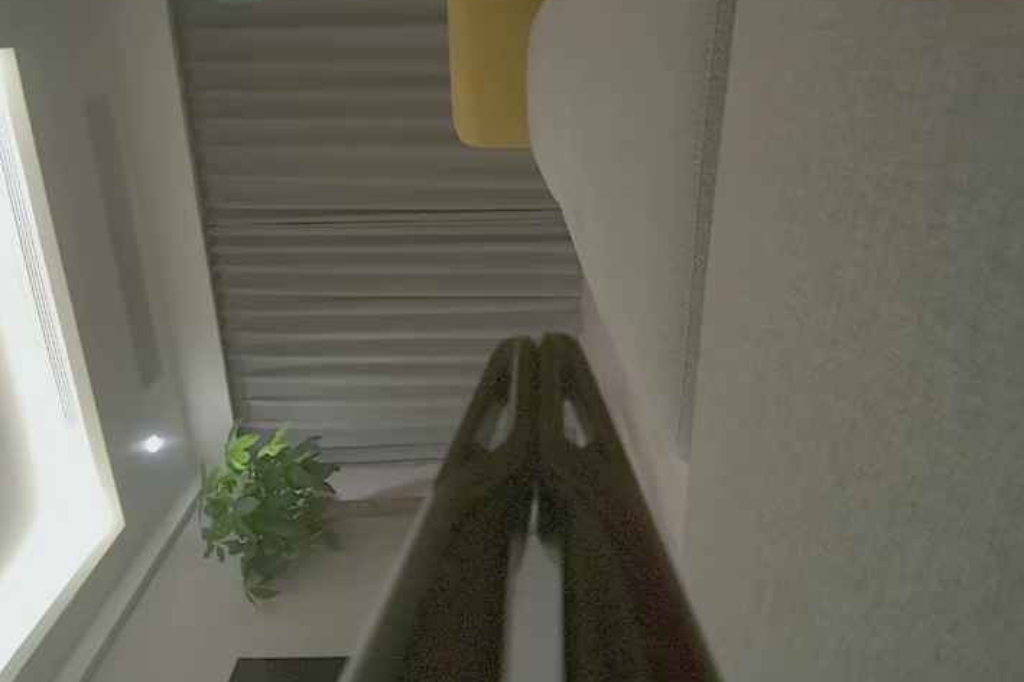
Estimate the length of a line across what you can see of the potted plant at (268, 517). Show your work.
Physical span ≈ 74.7 cm
Opposite edges: (268, 439), (268, 597)
Span in the image = 597 - 439 = 158 px
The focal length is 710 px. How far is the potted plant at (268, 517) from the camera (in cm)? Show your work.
Depth = focal length · physical span / span in the image = 710 · 74.7 / 158 = 335.7 cm
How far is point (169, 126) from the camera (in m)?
3.557
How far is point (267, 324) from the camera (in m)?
4.011
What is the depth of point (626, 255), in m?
0.722
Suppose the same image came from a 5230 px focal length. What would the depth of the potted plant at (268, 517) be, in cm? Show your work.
Depth = focal length · physical span / span in the image = 5230 · 74.7 / 158 = 2472.7 cm
